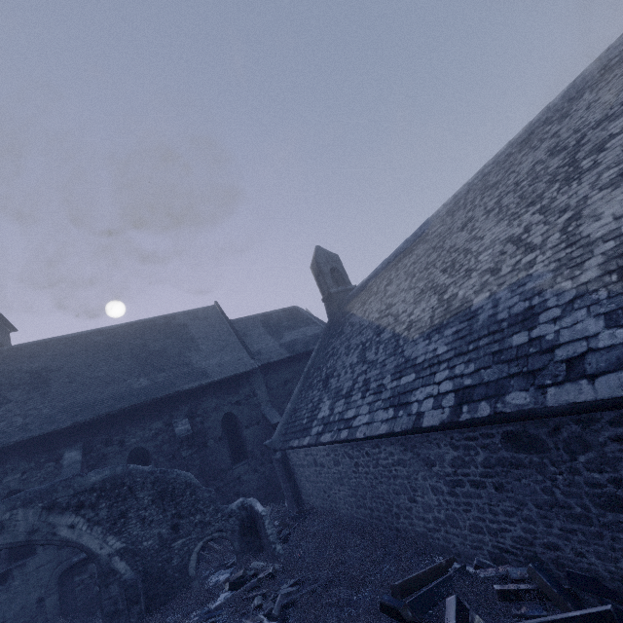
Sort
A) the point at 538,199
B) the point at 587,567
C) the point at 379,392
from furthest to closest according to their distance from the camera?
1. the point at 379,392
2. the point at 538,199
3. the point at 587,567

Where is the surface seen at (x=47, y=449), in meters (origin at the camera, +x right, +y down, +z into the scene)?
(-11.24, 5.86, 13.25)

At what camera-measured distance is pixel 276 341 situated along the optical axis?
67.9ft

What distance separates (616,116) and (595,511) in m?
7.12

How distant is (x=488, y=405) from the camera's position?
16.4 feet

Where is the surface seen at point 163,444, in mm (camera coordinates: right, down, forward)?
(-7081, 6338, 14859)

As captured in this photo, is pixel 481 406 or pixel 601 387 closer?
pixel 601 387

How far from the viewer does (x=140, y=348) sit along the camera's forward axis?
18.5 metres

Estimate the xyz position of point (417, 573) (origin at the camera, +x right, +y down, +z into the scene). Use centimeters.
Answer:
(195, 485, 575)

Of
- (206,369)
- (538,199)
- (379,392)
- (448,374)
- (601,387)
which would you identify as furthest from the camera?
(206,369)

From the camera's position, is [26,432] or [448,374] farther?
[26,432]

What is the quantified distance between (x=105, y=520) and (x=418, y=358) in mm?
10668

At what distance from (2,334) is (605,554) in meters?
26.4

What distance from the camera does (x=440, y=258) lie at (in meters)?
9.66

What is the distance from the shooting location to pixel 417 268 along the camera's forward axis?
36.0 feet

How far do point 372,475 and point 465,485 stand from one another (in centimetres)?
316

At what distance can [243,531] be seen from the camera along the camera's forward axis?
10633 mm

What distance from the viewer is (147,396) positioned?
1527 centimetres

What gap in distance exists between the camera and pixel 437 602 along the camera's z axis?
507cm

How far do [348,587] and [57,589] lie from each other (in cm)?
1233

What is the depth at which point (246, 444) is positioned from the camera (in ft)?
53.8

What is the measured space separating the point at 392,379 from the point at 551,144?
7055 millimetres

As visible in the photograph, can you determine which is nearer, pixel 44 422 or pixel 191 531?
pixel 191 531
